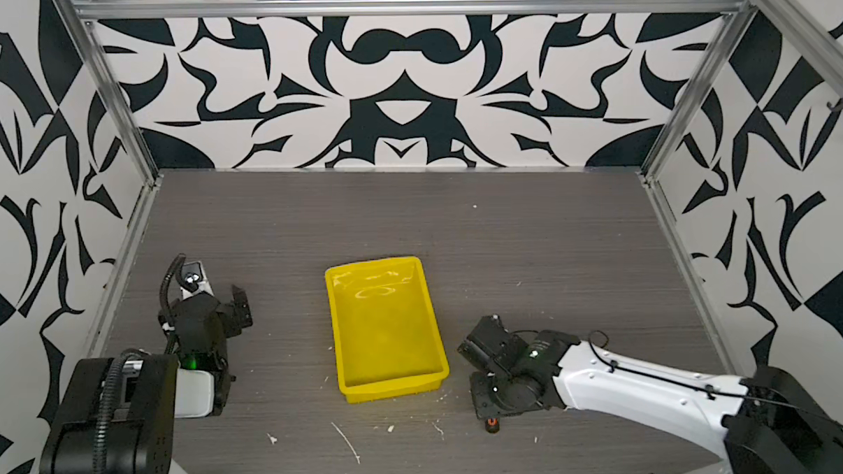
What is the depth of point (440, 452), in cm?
85.5
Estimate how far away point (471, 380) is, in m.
0.783
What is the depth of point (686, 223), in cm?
117.9
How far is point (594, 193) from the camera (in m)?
1.251
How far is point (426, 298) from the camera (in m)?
0.937
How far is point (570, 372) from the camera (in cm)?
58.0
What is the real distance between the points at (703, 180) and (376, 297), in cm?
71.7
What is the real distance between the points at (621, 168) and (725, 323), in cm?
42.1
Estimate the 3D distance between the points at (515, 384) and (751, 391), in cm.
23.2
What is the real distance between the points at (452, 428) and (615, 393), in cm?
38.3
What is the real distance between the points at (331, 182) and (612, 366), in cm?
83.3
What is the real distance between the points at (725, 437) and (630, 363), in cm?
12.1
